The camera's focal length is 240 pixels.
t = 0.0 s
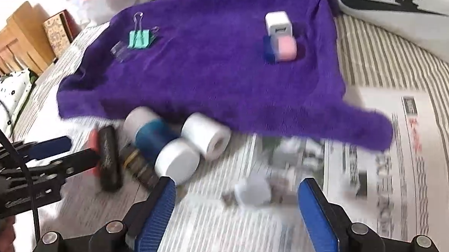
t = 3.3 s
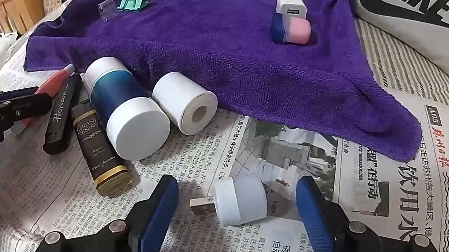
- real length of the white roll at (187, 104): 4.0 centimeters.
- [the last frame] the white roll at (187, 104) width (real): 2.6 centimeters.
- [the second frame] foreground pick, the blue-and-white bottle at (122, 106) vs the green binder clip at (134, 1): The blue-and-white bottle.
